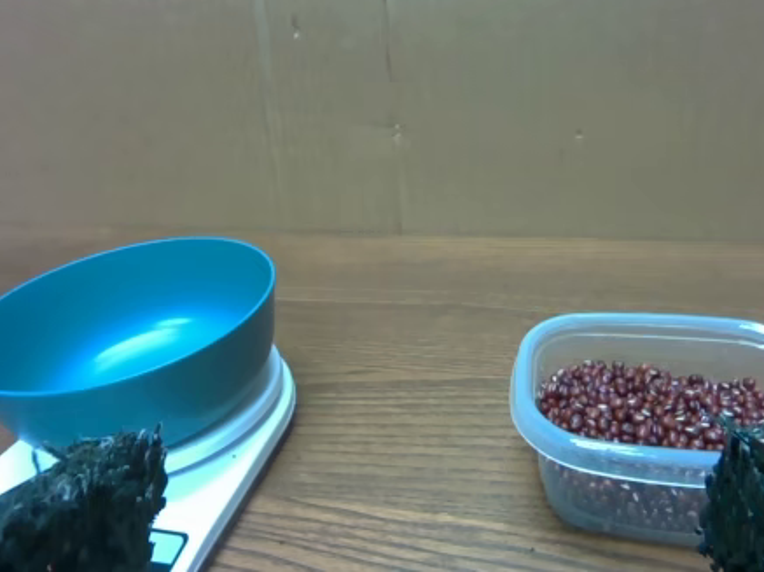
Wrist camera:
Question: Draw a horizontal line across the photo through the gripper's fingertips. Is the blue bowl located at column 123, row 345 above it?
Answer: Yes.

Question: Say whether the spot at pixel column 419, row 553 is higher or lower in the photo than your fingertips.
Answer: Lower.

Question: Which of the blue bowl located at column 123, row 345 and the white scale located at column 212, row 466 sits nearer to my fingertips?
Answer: The white scale.

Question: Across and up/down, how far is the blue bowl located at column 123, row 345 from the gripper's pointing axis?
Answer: 0.220 m left; 0.145 m down.

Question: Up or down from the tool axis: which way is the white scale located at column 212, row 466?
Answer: Down.

